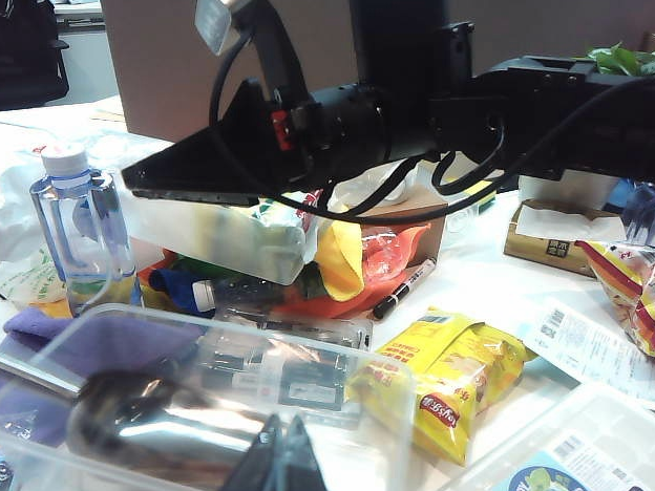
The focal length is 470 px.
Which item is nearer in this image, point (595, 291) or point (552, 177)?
point (552, 177)

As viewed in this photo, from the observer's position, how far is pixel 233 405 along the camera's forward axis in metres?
0.430

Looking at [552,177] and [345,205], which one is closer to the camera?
[552,177]

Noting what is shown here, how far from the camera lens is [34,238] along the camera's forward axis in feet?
1.380

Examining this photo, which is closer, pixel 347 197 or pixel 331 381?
pixel 331 381

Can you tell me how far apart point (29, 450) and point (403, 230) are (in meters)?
0.441

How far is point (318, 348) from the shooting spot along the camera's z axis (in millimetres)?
382

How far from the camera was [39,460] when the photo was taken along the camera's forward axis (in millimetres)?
313

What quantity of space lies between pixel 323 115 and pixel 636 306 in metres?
0.449

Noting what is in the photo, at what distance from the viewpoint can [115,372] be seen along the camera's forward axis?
440 mm

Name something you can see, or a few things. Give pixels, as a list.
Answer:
- transparent plastic box (231, 359)
- metal ice scoop (168, 433)

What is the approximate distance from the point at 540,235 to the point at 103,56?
137.26 inches

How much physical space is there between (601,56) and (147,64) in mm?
586

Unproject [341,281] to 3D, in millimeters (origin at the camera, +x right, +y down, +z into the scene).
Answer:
(14, 37, 480)

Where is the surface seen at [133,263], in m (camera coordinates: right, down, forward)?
(-0.180, 0.017, 0.446)

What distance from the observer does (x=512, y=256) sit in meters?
0.684

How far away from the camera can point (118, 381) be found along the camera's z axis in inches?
16.85

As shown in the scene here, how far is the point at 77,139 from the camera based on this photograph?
0.499 m
